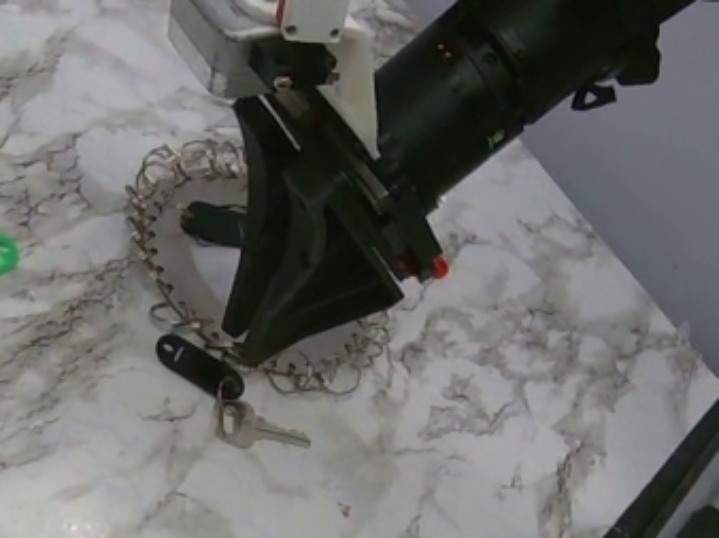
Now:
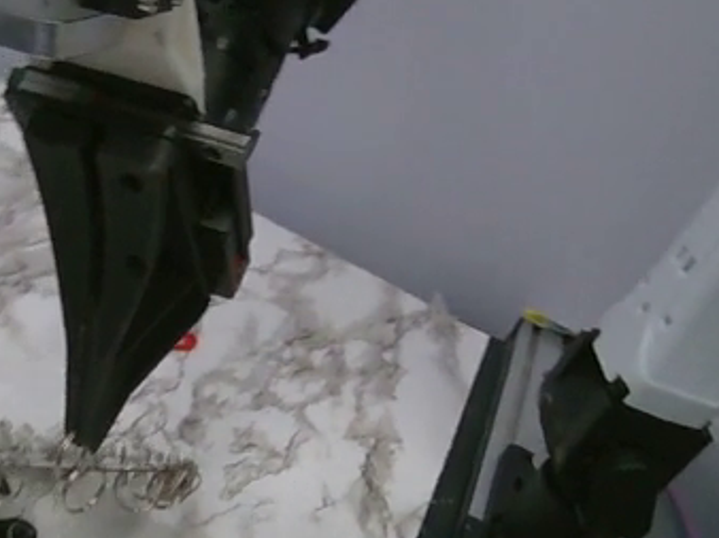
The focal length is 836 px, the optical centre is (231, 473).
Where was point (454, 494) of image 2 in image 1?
[632, 529]
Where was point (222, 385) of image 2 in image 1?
[455, 326]
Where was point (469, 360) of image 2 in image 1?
[697, 404]
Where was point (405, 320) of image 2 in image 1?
[649, 336]
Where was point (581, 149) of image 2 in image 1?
out of view
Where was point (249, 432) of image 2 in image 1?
[466, 384]
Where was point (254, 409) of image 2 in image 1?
[477, 362]
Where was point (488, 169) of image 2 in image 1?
out of view
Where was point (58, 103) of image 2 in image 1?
moved
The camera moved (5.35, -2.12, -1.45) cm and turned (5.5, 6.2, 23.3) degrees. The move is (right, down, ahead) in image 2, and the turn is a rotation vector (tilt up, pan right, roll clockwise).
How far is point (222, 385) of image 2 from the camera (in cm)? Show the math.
Match in image 1: (455, 326)
Lens distortion: small
With the camera's turn undone = (455, 326) rotated by (-5.5, -6.2, -23.3) degrees = (303, 352)
Shift in x = 303 - 222 = 81 px
Pixels from centre = 303 - 231 = 72 px
Depth = (focal length * move right - pixels from centre * move ahead) / shift = (836 * 5.35 - 72 * (-1.45)) / 81 = (4472.6 - (-104.4)) / 81 = 4577 / 81 = 56.5 cm
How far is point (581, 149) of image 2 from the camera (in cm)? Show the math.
Match in image 1: out of view, so can't triangulate
Depth ~ 66.6 cm
